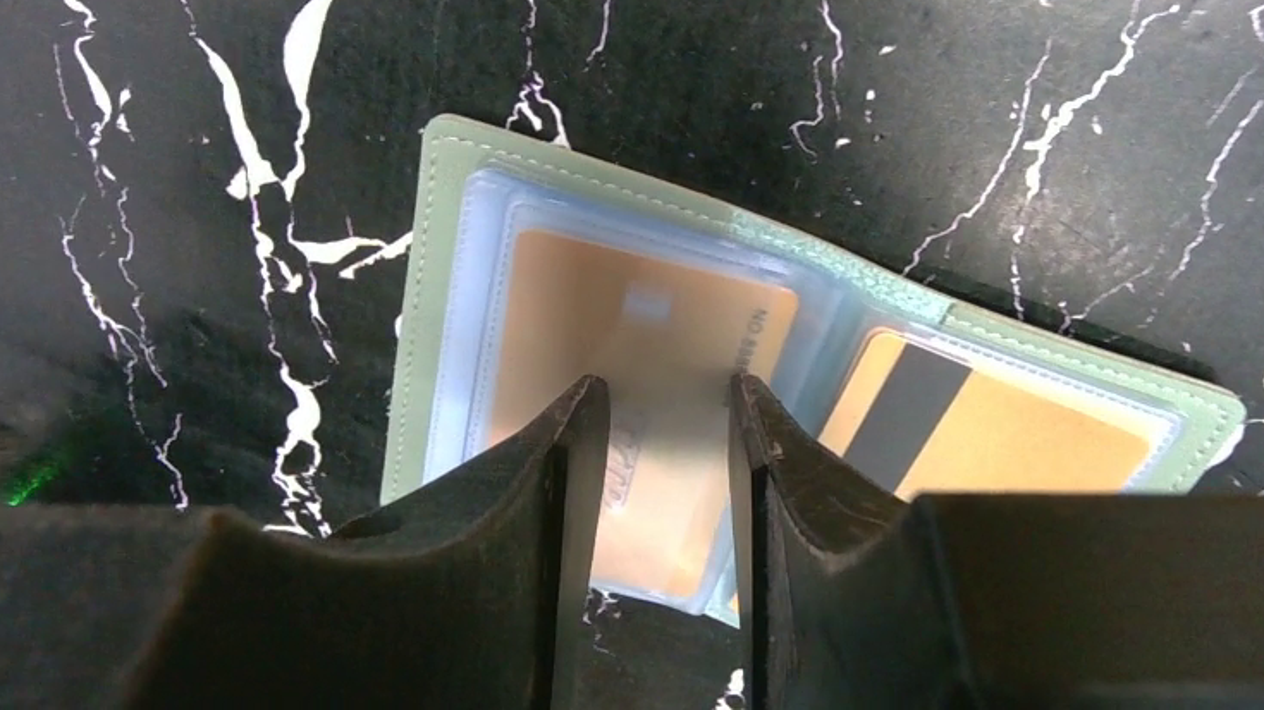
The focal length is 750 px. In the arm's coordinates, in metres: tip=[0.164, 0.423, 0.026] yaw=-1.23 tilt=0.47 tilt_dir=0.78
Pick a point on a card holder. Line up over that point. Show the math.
Card holder: at (587, 270)
Where the gripper would land: (667, 385)
Offset right in the image: about -0.015 m
Offset up in the image: about 0.023 m
Image right, in the arm's axes = (cos(yaw), sin(yaw)) = (cos(-1.23), sin(-1.23)) = (0.334, -0.942)
Image up, in the arm's axes = (-sin(yaw), cos(yaw)) = (0.942, 0.334)
Move = offset right * image right + offset up * image up = -0.015 * (0.334, -0.942) + 0.023 * (0.942, 0.334) = (0.017, 0.022) m
New position = tip + move = (0.164, 0.423) + (0.017, 0.022) = (0.181, 0.445) m
Distance to move = sqrt(0.017^2 + 0.022^2) = 0.028 m
Lined up before moving (within 0.02 m)? 0.028 >= 0.02, so no
